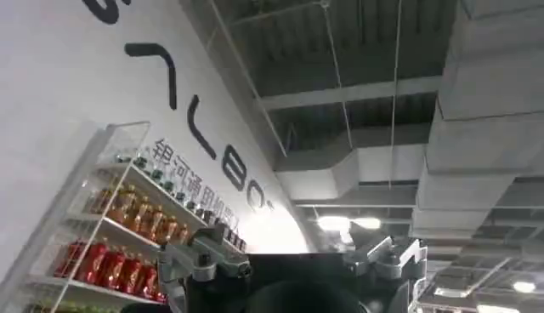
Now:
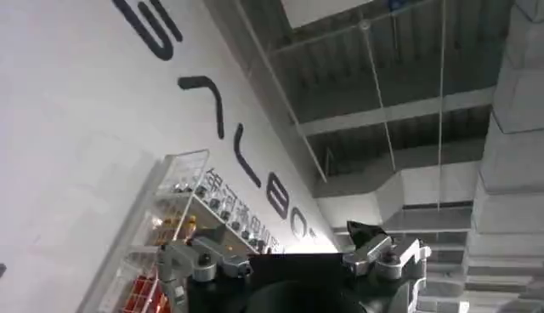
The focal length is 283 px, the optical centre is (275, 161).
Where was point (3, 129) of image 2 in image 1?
out of view
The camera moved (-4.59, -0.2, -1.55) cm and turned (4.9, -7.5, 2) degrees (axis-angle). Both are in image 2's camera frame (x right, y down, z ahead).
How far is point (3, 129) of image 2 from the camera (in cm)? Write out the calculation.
Same point in image 1: out of view, so can't triangulate
Estimated depth ≈ 94.9 cm
